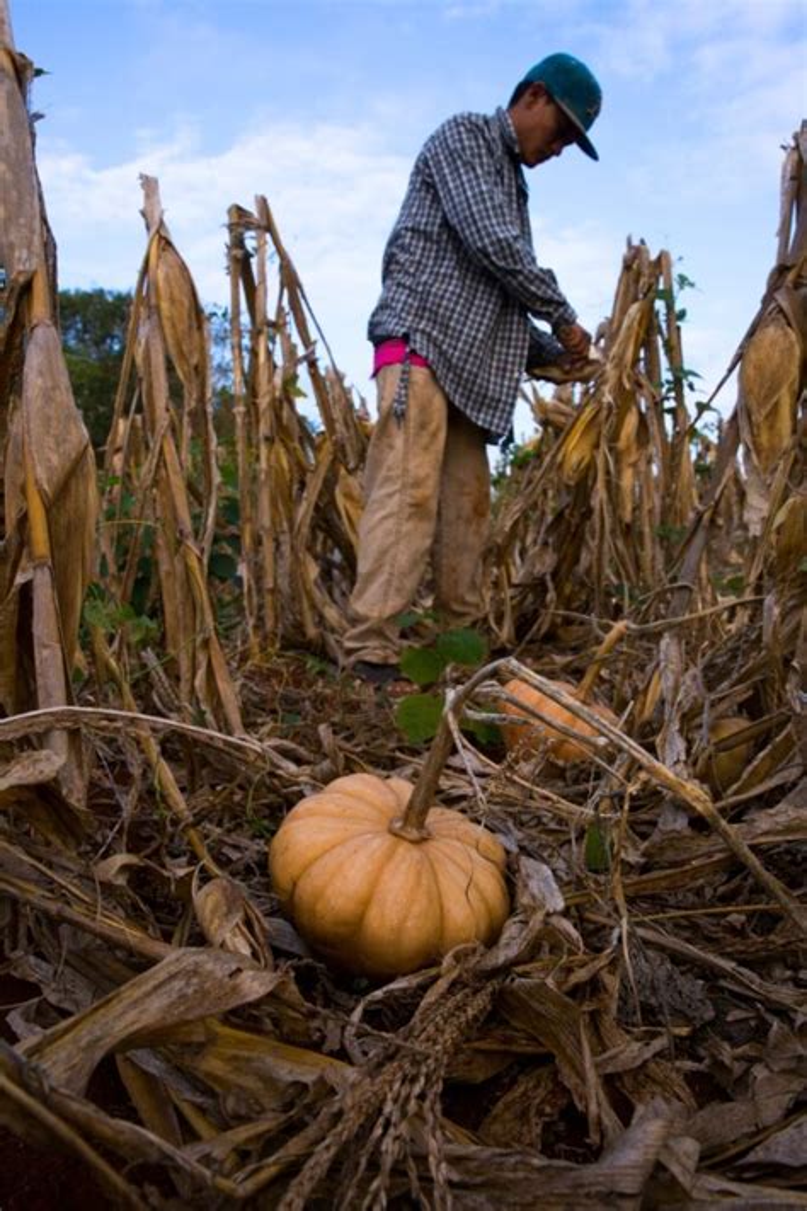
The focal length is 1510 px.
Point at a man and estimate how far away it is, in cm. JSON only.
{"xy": [457, 351], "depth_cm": 390.7}
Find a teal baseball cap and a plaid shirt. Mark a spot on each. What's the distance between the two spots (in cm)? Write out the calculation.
Teal baseball cap: pixel (571, 92), depth ≈ 391.8 cm
Plaid shirt: pixel (470, 269), depth ≈ 392.8 cm
Gap across the image ≈ 52.5 cm
Depth gap = 392.8 - 391.8 = 1.0 cm
Distance = sqrt(gap across the image^2 + depth gap^2) = sqrt(52.5^2 + 1.0^2) = 52.5 cm
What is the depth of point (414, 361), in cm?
386.7
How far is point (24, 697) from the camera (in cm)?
222.9
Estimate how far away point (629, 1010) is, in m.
2.19
